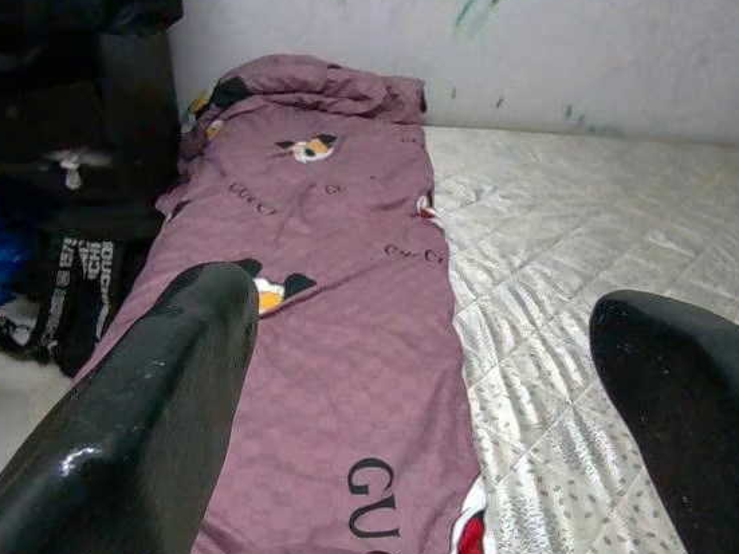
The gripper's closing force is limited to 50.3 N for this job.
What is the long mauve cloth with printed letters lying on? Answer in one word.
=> Bed
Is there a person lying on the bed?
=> No, nobody is there.
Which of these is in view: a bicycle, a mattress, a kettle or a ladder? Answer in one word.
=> Mattress
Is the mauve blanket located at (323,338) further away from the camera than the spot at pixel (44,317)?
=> no
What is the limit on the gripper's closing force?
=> The closing force is limited to 50.3 N.
